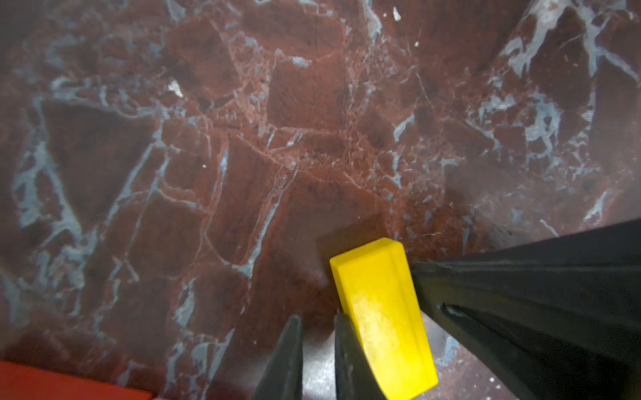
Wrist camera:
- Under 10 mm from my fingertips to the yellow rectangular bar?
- no
